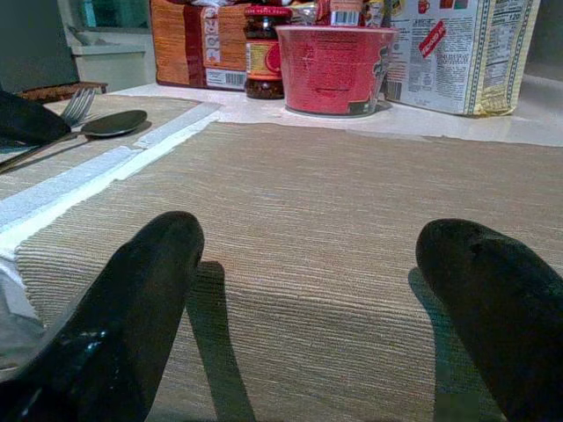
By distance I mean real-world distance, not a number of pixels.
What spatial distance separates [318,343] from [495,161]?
0.647ft

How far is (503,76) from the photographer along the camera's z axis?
1.239 ft

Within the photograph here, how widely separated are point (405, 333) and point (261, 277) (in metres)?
0.05

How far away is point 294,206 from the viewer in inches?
6.58

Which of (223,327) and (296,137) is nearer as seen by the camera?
(223,327)

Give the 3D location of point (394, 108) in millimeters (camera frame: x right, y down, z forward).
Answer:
(134, -117, 427)

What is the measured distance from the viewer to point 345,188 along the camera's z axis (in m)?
0.19

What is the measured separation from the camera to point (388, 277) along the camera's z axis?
4.70 inches

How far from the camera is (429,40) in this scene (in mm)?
392

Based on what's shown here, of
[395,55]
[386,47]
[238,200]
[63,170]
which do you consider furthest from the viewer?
[395,55]

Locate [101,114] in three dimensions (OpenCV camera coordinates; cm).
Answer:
(-17.2, -8.7, 33.8)

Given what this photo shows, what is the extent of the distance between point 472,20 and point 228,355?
37.8 centimetres

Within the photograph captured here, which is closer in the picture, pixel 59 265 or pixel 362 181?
pixel 59 265

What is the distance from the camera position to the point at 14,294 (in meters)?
0.13

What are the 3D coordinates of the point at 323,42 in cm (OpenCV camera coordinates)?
(3.8, -15.3, 33.3)

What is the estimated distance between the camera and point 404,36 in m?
0.42

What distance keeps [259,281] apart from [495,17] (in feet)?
1.23

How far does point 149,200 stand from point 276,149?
0.349 feet

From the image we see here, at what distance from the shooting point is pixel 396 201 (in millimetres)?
175

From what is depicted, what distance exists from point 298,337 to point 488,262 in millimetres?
60

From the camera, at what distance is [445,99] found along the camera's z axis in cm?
39.6

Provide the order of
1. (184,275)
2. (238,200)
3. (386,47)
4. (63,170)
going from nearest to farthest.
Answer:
1. (184,275)
2. (238,200)
3. (63,170)
4. (386,47)

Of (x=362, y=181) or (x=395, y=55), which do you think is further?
(x=395, y=55)
